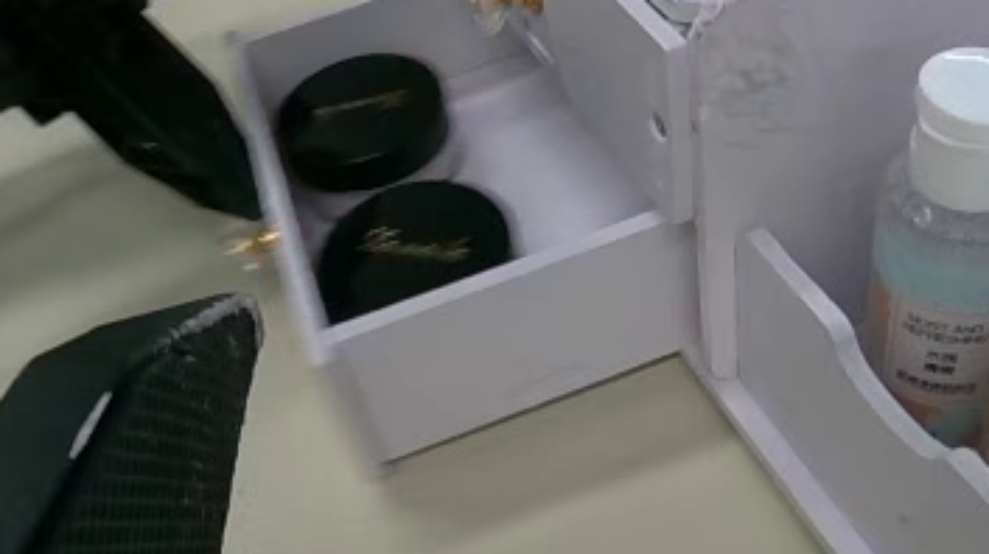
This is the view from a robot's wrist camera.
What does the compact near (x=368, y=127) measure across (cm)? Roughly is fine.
about 5 cm

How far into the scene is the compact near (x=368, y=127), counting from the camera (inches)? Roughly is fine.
about 13 in

